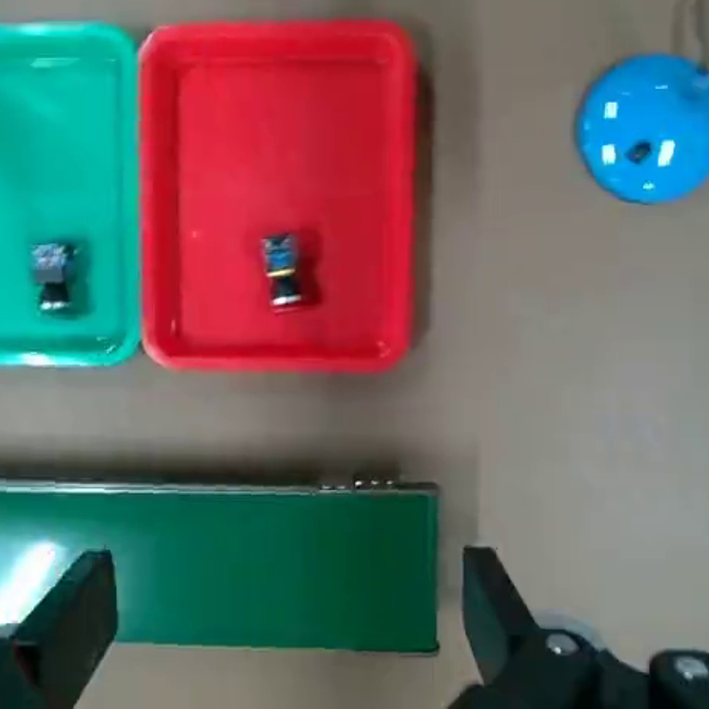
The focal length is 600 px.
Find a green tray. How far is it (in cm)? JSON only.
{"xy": [6, 120], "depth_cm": 60.6}
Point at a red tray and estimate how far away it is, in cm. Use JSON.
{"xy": [279, 123], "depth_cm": 59.1}
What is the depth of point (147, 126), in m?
0.570
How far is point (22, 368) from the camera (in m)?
0.626
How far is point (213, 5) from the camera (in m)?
0.589
